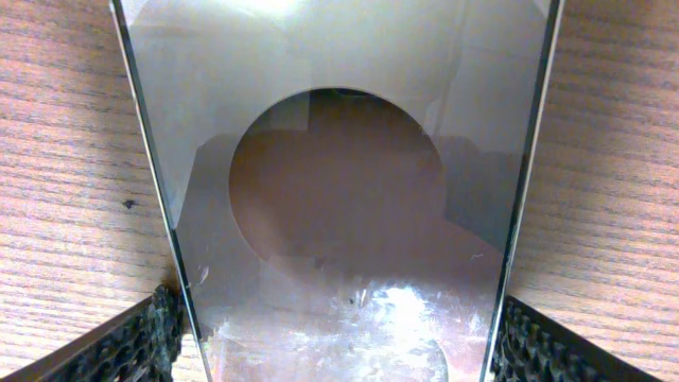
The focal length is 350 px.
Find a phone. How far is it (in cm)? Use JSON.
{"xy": [341, 113], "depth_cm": 7.0}
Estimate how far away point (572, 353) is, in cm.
6.3
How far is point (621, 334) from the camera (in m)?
0.10
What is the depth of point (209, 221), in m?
0.08
